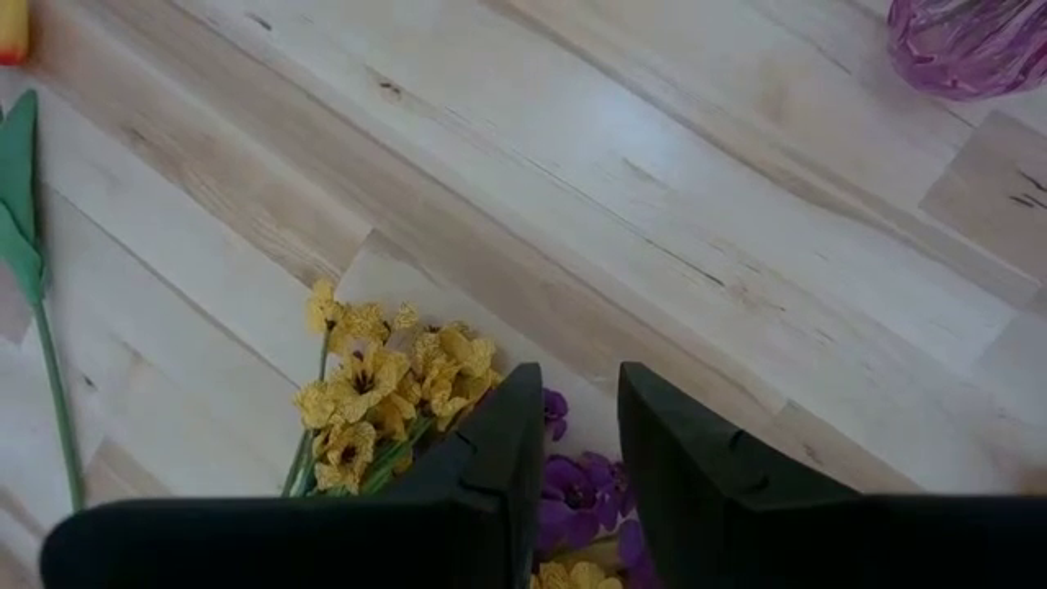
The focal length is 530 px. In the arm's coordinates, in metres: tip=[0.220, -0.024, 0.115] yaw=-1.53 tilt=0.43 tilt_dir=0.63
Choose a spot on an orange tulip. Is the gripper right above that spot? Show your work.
Orange tulip: at (12, 38)
Spot straight below the gripper: (627, 337)
Error right in the image ≈ -0.312 m
Error up in the image ≈ 0.151 m
Image right, in the arm's axes = (cos(yaw), sin(yaw)) = (cos(-1.53), sin(-1.53)) = (0.041, -0.999)
Image up, in the arm's axes = (-sin(yaw), cos(yaw)) = (0.999, 0.041)
Move = error right × image right + error up × image up = -0.312 × (0.041, -0.999) + 0.151 × (0.999, 0.041) = (0.138, 0.318) m
Goal = tip + move = (0.220, -0.024) + (0.138, 0.318) = (0.358, 0.294) m
Distance to move = √(0.138² + 0.318²) = 0.347 m
Lined up (within 0.02 m)? 0.347 ≥ 0.02, so no
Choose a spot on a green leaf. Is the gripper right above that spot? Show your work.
Green leaf: at (20, 123)
Spot straight below the gripper: (627, 337)
Error right in the image ≈ -0.325 m
Error up in the image ≈ 0.111 m
Image right, in the arm's axes = (cos(yaw), sin(yaw)) = (cos(-1.53), sin(-1.53)) = (0.041, -0.999)
Image up, in the arm's axes = (-sin(yaw), cos(yaw)) = (0.999, 0.041)
Move = error right × image right + error up × image up = -0.325 × (0.041, -0.999) + 0.111 × (0.999, 0.041) = (0.098, 0.329) m
Goal = tip + move = (0.220, -0.024) + (0.098, 0.329) = (0.318, 0.305) m
Distance to move = √(0.098² + 0.329²) = 0.343 m
Lined up (within 0.02 m)? 0.343 ≥ 0.02, so no
